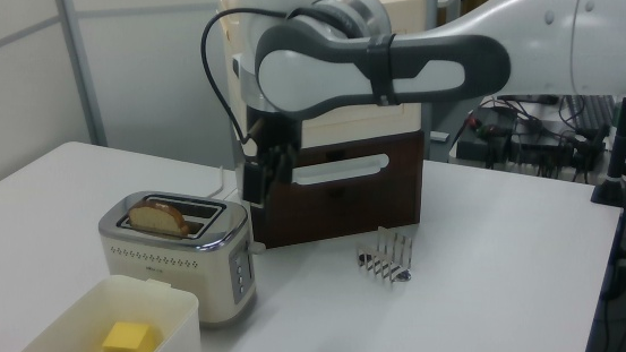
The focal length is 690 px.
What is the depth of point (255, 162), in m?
0.89
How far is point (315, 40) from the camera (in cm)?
68.1
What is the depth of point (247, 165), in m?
0.89
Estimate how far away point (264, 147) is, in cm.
89.8
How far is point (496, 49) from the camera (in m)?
0.61
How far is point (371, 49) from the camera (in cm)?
65.2
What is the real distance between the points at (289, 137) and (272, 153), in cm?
3.2
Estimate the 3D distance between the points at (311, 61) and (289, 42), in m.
0.03
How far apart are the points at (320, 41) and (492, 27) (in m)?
0.16
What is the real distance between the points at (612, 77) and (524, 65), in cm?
7.3
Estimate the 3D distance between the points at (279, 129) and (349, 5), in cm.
19.2
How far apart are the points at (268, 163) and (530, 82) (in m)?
0.37
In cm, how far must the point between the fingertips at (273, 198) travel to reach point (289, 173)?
4.7
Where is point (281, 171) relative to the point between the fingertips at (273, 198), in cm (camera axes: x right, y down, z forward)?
1.2, -4.1, 2.1
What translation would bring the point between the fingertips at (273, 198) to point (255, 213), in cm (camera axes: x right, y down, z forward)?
-2.6, 2.2, -4.6
